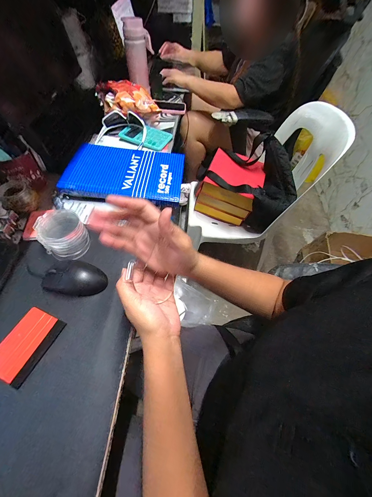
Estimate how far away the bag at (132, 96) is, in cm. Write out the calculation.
Opposite edges: (96, 94), (154, 100)
True size ≈ 18.6 cm
Apparent size = √((154 - 96)² + (100 - 94)²) = 58 px
Focal length ≈ 210 px
Distance = focal length · true size / apparent size = 210 · 18.6 / 58 = 67.3 cm
